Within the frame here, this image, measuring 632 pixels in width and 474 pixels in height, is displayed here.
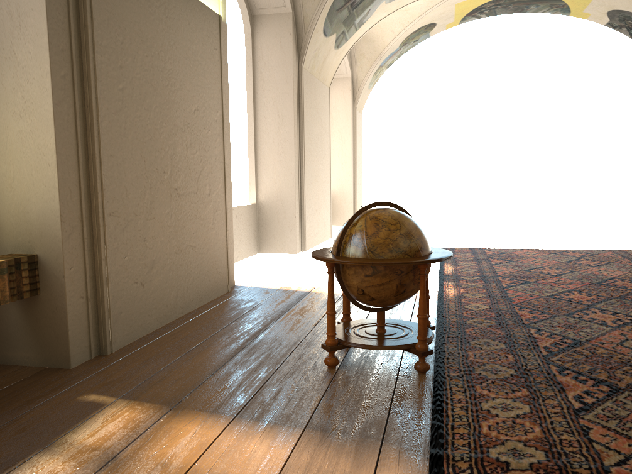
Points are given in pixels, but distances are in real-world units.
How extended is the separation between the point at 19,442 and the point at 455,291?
595 centimetres

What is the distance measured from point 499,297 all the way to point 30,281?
569cm

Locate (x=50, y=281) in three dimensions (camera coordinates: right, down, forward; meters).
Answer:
(-2.34, 0.40, 4.90)

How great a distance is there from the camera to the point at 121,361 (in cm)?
515

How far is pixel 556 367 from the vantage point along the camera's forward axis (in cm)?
474

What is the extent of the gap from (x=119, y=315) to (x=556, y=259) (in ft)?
28.2

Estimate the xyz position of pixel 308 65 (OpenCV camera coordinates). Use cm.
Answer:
(-18, -397, 1299)

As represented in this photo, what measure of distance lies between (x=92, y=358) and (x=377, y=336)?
2680 mm

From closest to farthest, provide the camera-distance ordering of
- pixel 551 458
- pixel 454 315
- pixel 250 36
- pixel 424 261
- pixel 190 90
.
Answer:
pixel 551 458 → pixel 424 261 → pixel 454 315 → pixel 190 90 → pixel 250 36

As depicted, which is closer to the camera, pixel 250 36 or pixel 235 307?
pixel 235 307

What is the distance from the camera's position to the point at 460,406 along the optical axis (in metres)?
3.94

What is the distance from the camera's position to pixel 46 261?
4888 millimetres

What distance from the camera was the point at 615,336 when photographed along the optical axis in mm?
5653

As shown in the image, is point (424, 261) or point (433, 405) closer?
point (433, 405)

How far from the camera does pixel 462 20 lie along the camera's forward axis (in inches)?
794

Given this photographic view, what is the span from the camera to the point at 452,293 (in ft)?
25.8

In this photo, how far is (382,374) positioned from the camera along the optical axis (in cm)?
468

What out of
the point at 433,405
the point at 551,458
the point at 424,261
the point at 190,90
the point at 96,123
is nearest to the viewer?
the point at 551,458

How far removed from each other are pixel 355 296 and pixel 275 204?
25.8ft

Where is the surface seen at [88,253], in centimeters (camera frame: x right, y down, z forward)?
(-212, 16, 520)

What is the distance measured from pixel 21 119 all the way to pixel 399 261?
3.44 m

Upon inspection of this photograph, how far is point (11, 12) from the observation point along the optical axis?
472 cm

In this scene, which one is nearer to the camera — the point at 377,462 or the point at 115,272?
the point at 377,462
